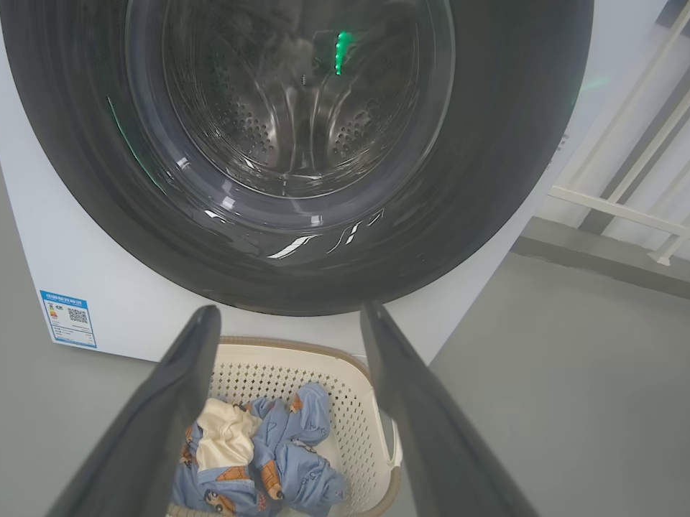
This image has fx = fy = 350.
Question: If I'm looking through this camera, how far away is the surface at (292, 360)?
[A] 29.0 centimeters
[B] 16.0 centimeters
[C] 52.4 centimeters
[D] 94.9 centimeters
Answer: [C]

Question: The surface at (61, 169) or the surface at (672, 361): which one is nearer the camera?
[A] the surface at (61, 169)
[B] the surface at (672, 361)
Answer: [A]

Question: From where this photo was taken, how far away is the surface at (77, 225)?
[A] 38.2 centimeters
[B] 17.7 centimeters
Answer: [A]

Question: Estimate how far the surface at (672, 361) lies from the surface at (372, 209) in the physical scene.
[A] 264.9 centimeters
[B] 110.3 centimeters
[C] 171.0 centimeters
Answer: [B]

Question: distance from camera to the surface at (372, 209)?
[A] 78.5 centimeters
[B] 40.0 centimeters
Answer: [B]

Question: Tell me which of the surface at (387, 186) and the surface at (234, 381) sits nearer to the lens.
[A] the surface at (387, 186)
[B] the surface at (234, 381)
Answer: [A]

Question: Calculate the distance from the surface at (387, 186) to the surface at (292, 360).
[A] 14.6 centimeters
[B] 113.5 centimeters
[C] 28.9 centimeters
[D] 57.3 centimeters
Answer: [C]

Question: Distance, the surface at (234, 381) to the surface at (61, 169)?
[A] 73.1 centimeters
[B] 35.7 centimeters
[C] 17.4 centimeters
Answer: [B]

